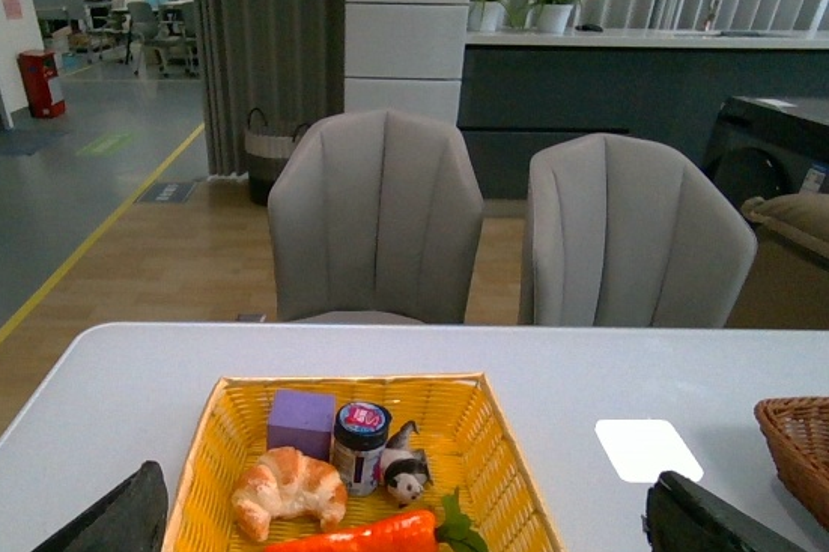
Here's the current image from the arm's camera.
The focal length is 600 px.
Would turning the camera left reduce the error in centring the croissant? yes
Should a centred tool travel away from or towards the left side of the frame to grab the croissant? towards
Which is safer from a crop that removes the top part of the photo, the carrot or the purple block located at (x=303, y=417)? the carrot
